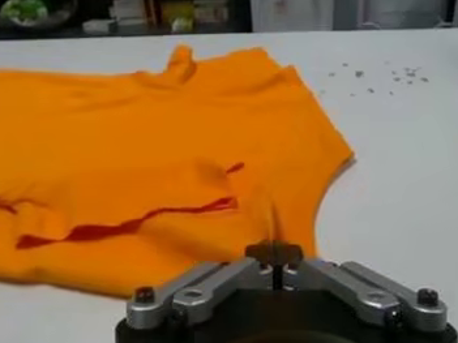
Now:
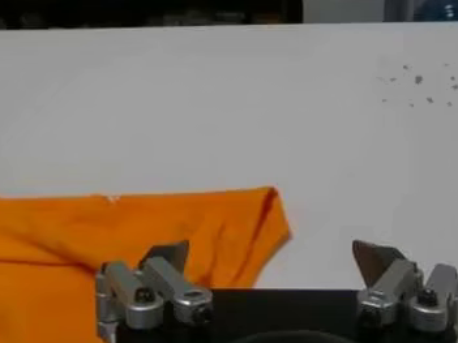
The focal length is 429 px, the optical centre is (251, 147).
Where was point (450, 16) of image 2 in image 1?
hidden
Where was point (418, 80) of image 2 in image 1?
[358, 74]
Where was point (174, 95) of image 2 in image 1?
hidden
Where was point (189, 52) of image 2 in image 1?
[122, 57]
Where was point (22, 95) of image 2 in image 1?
out of view
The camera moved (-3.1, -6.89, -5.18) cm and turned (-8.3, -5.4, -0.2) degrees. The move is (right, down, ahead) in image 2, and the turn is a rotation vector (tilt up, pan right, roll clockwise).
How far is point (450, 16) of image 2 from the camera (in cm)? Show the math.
Same point in image 1: hidden, so can't triangulate
Estimated depth ≈ 156.7 cm
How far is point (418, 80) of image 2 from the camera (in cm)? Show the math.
Same point in image 1: (358, 74)
Lens distortion: small
With the camera's turn undone = (358, 74) rotated by (8.3, 5.4, 0.2) degrees = (407, 5)
Parallax in y = 5 - 80 = -75 px
Pixels from centre = 5 - 147 = -142 px
Depth = (focal length · move down - pixels from centre · move ahead) / parallax = (429 · (-6.89) - (-142) · (-5.18)) / (-75) = (-2955.81 - 735.56) / (-75) = -3691.37 / (-75) = 49.2 cm
